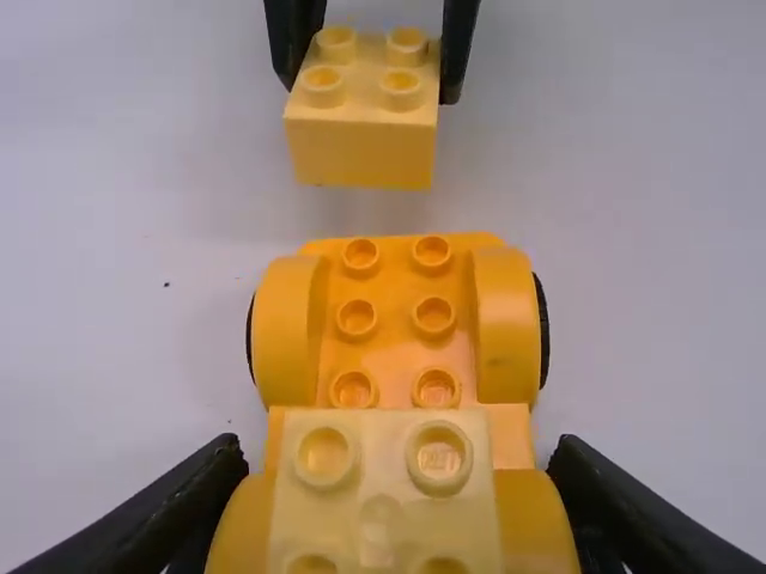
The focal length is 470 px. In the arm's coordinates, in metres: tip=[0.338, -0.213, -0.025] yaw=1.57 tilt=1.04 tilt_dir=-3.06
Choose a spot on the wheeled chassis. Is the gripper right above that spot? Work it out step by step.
Wheeled chassis: at (396, 287)
Where the gripper would land: (395, 461)
Offset right in the picture ≈ 0.003 m
Offset up in the picture ≈ 0.035 m
Picture right, in the arm's axes = (cos(yaw), sin(yaw)) = (cos(1.57), sin(1.57)) = (0.001, 1.000)
Picture up, in the arm's axes = (-sin(yaw), cos(yaw)) = (-1.000, 0.001)
Move = offset right * picture right + offset up * picture up = 0.003 * (0.001, 1.000) + 0.035 * (-1.000, 0.001) = (-0.035, 0.003) m
New position = tip + move = (0.338, -0.213) + (-0.035, 0.003) = (0.303, -0.210) m
Length of the move = sqrt((-0.035)^2 + 0.003^2) = 0.035 m
Lined up (within 0.02 m)? 0.035 >= 0.02, so no
